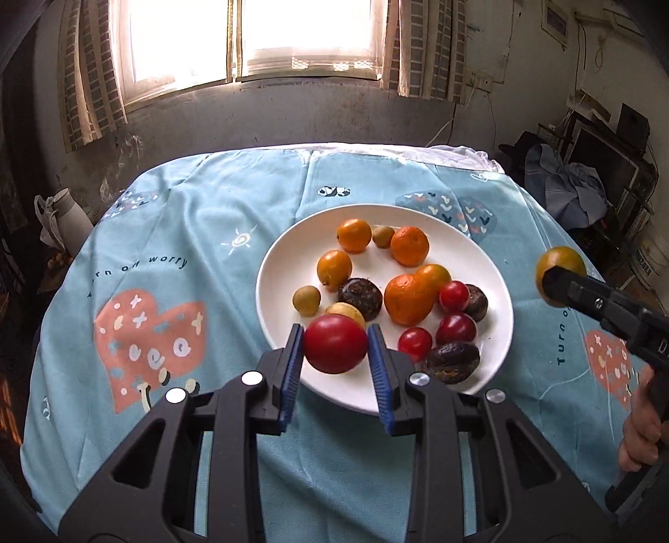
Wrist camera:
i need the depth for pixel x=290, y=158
481 millimeters
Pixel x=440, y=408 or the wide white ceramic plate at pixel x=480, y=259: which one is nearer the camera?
pixel x=440, y=408
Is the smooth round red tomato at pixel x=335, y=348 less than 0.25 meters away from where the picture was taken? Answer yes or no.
yes
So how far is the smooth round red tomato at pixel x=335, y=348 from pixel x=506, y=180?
553 millimeters
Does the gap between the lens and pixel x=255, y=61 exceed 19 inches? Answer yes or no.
yes
